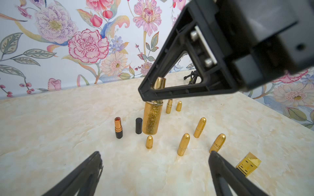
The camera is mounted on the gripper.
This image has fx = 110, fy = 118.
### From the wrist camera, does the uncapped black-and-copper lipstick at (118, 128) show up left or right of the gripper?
Left.

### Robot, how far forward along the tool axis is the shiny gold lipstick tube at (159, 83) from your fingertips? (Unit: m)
0.039 m.

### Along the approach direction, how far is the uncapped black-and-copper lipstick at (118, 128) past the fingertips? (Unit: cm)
16.6 cm.

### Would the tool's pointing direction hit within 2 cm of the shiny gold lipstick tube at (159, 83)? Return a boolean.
False

